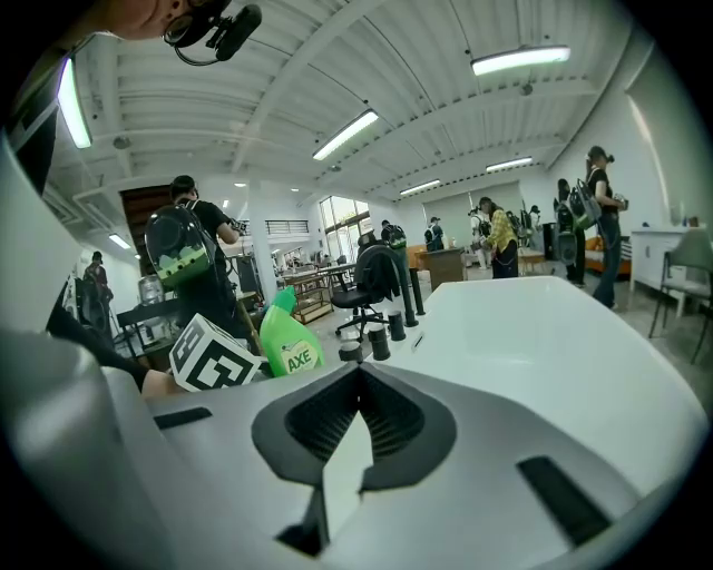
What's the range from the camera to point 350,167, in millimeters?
That's 2940 millimeters.

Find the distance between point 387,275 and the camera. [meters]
Its depth is about 1.759 meters.

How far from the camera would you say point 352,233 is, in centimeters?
I'd estimate 453.9 centimeters.

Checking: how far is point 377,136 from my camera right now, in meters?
It's roughly 2.310 meters from the lens.

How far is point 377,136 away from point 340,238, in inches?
About 109.3 inches, straight-line.

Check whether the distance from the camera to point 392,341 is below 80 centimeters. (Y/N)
Y

